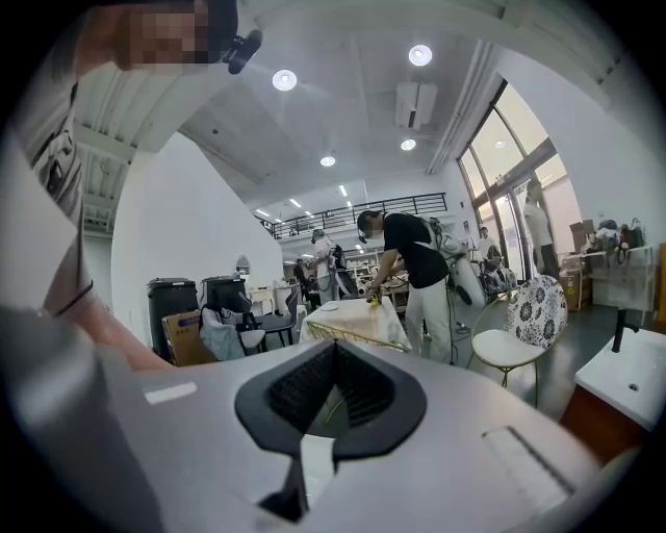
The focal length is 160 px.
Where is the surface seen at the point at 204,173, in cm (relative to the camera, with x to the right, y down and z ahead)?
(-249.3, -168.3, 219.2)

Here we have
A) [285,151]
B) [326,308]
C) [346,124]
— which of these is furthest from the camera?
[285,151]

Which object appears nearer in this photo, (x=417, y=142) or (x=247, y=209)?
(x=247, y=209)

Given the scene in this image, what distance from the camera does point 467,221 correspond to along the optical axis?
14.133 ft

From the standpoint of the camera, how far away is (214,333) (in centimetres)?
99.0

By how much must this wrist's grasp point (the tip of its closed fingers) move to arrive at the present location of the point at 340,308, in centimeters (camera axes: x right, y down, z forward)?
(3.9, 32.9, 116.5)

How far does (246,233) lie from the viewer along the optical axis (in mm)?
3369

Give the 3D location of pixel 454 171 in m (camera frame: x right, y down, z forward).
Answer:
(4.196, -3.275, 4.374)

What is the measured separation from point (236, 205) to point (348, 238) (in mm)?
4255

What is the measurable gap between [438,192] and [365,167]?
126.45 inches

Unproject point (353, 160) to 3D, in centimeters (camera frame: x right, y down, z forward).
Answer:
(67.7, -423.3, 584.2)

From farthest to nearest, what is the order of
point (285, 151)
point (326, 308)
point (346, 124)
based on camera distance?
point (285, 151) > point (346, 124) > point (326, 308)

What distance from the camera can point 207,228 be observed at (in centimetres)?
227.1

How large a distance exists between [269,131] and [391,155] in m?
4.723

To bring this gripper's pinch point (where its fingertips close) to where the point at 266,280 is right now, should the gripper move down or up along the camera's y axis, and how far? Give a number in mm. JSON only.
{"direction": "down", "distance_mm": 422}

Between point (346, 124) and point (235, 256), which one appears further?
point (346, 124)

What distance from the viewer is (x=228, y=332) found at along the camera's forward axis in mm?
1003

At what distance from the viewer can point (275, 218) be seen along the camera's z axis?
8.024m

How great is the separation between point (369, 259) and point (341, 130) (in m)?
4.972

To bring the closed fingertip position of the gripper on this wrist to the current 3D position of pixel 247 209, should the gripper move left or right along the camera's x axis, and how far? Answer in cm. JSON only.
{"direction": "left", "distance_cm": 222.1}

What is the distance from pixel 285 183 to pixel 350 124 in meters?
4.000

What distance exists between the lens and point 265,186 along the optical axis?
681.7 centimetres

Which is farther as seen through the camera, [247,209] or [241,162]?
[241,162]

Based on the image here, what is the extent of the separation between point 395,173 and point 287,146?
4.664m

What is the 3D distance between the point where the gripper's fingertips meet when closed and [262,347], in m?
1.797

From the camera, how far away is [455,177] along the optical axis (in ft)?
14.475

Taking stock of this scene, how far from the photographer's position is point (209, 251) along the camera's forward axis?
229.8 centimetres
